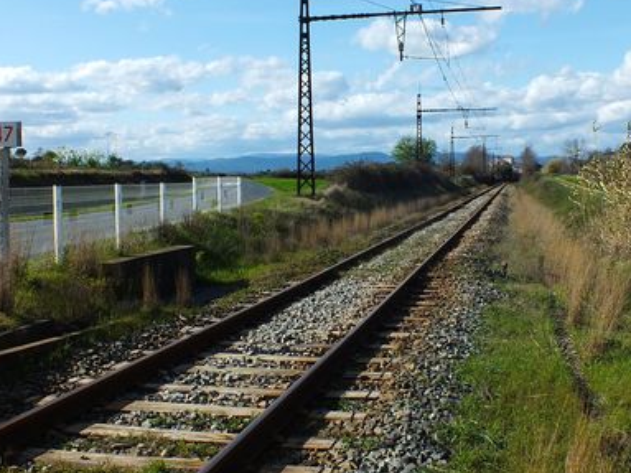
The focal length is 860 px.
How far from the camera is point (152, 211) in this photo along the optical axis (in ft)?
63.1

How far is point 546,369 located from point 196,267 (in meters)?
10.9

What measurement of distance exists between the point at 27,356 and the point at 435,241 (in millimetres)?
17879

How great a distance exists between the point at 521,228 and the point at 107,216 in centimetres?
1967

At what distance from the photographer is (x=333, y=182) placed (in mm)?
47826

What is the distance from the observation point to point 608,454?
18.4 feet

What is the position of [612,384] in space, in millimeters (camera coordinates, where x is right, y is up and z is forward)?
(2675, -1339, 7636)

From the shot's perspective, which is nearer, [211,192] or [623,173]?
[623,173]

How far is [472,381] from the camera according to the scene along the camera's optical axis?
8.07 m

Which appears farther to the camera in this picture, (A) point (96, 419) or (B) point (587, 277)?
(B) point (587, 277)

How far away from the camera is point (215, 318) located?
1216 cm

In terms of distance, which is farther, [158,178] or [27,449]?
[158,178]

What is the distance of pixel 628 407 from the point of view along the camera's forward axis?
22.8 ft

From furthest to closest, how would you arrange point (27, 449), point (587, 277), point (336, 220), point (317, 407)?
1. point (336, 220)
2. point (587, 277)
3. point (317, 407)
4. point (27, 449)

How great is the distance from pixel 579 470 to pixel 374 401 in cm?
315

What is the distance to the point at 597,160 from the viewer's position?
71.4 feet

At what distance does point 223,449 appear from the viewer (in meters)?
6.09

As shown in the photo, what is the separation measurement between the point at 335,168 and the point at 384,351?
44.1 metres

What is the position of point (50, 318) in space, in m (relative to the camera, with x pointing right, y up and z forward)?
(-3.34, -1.04, 11.05)

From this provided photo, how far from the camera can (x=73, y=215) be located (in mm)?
15568

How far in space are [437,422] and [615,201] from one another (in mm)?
14107

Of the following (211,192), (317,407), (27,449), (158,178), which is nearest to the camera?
(27,449)

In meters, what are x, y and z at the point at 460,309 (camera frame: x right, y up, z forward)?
(2.13, -1.07, 12.56)
